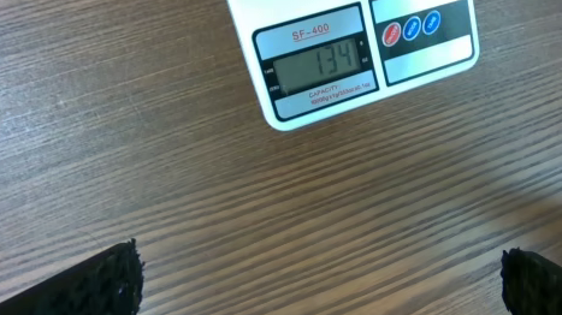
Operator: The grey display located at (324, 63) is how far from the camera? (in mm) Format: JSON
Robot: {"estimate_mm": 234}
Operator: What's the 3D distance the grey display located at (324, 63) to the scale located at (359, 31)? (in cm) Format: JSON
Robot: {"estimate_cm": 2.9}
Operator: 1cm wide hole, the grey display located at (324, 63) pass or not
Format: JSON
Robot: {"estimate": false}
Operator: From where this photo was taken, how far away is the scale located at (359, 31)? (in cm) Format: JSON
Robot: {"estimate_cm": 23.6}
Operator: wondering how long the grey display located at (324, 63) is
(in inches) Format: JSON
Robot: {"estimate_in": 2.0}
